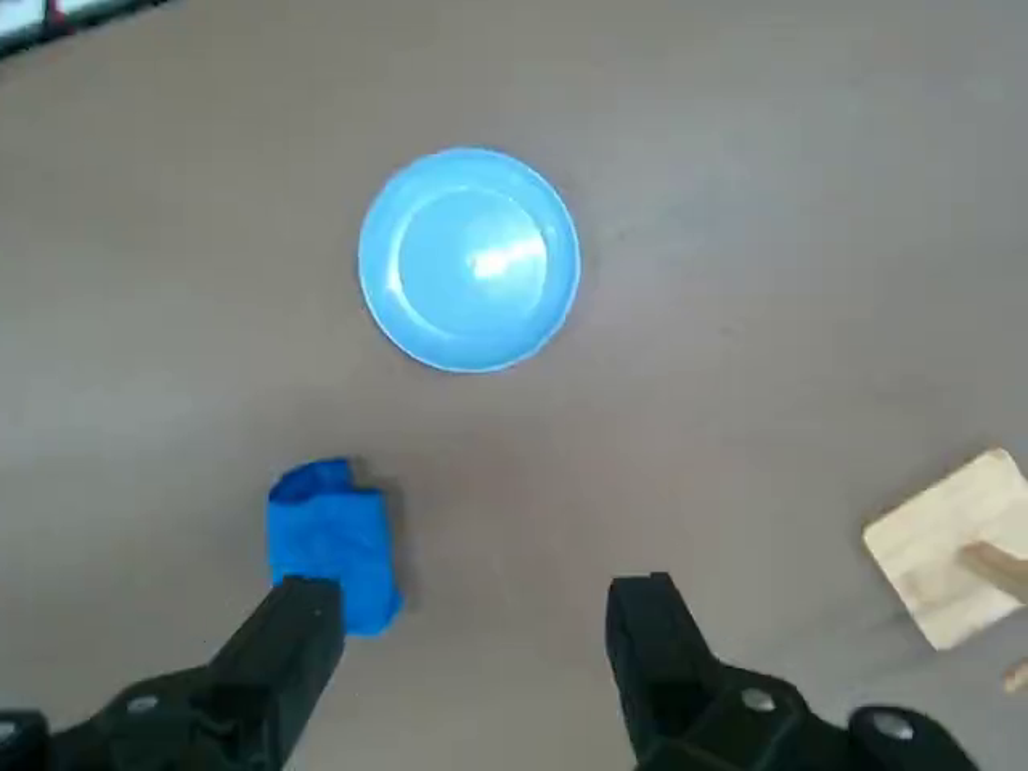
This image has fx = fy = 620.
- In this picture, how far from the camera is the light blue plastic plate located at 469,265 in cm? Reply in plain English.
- The light blue plastic plate located at 469,265 is at a depth of 57 cm.
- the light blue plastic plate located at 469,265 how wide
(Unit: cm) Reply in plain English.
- The real width of the light blue plastic plate located at 469,265 is roughly 20 cm.
